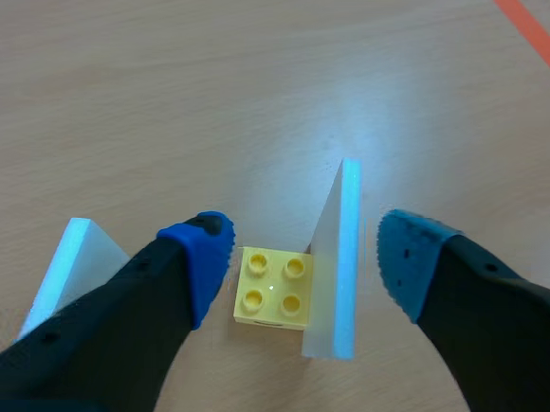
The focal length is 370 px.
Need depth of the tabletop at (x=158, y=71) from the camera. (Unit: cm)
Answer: Approx. 21.7cm
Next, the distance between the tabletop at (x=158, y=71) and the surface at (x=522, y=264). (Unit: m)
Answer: Approx. 0.225m
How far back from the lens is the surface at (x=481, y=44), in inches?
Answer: Approx. 9.8in
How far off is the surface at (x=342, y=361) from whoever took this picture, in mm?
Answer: Approx. 164mm
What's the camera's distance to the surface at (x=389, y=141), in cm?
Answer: Approx. 21.0cm
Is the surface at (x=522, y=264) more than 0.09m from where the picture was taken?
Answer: Yes
